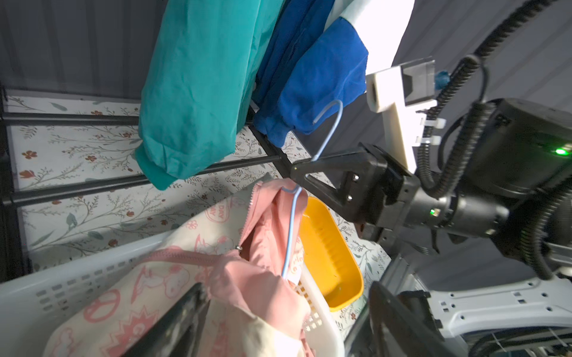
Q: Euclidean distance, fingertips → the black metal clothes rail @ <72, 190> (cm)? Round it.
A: 39 cm
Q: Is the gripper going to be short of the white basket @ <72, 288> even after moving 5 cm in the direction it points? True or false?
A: True
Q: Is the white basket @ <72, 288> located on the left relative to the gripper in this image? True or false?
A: True
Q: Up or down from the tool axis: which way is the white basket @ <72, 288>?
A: Down
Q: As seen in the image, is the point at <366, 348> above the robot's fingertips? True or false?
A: False
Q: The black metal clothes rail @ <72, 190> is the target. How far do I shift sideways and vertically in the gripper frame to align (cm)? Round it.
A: Left by 33 cm; down by 7 cm
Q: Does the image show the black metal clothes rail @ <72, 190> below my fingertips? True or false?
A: False
